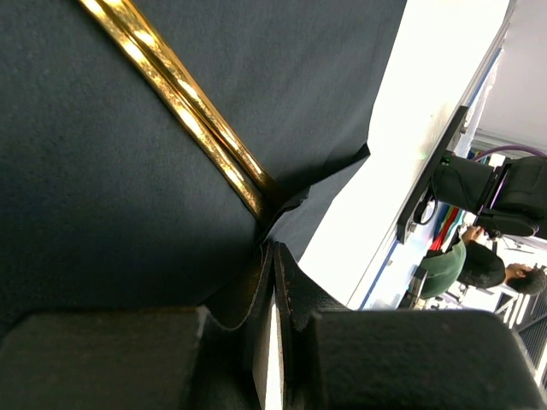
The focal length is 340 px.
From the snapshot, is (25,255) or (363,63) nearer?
(25,255)

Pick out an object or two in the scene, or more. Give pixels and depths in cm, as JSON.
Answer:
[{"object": "napkin", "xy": [103, 189], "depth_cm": 7.2}]

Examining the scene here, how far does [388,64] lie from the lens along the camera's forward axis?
0.595 ft

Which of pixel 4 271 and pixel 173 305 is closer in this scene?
pixel 4 271

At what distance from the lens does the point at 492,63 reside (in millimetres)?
540

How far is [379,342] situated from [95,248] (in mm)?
68

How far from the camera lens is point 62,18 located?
55mm

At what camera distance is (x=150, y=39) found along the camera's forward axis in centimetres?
6.8

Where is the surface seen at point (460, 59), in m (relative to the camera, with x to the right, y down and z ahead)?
(0.186, -0.152, 0.334)

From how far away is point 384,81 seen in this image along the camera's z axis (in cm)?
18.6

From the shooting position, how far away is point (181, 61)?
0.077 metres

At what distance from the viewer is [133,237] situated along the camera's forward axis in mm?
84

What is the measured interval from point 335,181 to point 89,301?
12.0cm

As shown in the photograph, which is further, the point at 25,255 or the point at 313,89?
the point at 313,89

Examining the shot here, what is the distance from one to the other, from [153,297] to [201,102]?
5.8 cm

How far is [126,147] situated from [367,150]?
0.145 meters

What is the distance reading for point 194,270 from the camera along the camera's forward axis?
0.362ft

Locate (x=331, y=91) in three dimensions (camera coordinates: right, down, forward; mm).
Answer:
(23, -49, 139)
